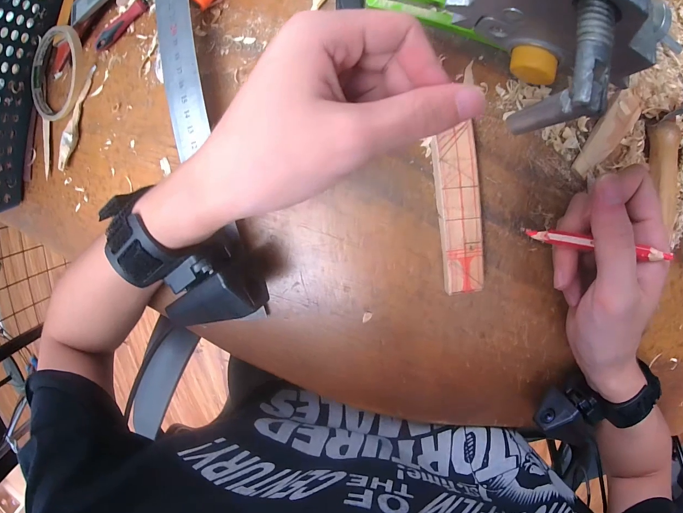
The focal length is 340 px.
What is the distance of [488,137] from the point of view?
7.07 inches

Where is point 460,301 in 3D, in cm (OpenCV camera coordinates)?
(7.6, 2.9, 20.5)

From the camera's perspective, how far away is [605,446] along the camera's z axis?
0.662 feet

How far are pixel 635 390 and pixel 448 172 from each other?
18.9 cm

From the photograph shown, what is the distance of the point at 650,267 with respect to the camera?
10.9 centimetres

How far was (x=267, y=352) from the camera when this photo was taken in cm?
23.0

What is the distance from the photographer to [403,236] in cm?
20.0

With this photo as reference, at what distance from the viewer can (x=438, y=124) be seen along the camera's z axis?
4.64 inches

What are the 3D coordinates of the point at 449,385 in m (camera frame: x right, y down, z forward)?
(0.076, 0.093, 0.220)

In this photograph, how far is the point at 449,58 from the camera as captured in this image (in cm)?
17.1

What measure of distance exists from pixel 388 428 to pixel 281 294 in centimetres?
15.8

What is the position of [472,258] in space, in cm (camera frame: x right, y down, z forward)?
(7.6, 0.1, 18.6)

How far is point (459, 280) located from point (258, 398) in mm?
222

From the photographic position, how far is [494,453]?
208mm

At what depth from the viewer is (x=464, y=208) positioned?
0.180 m
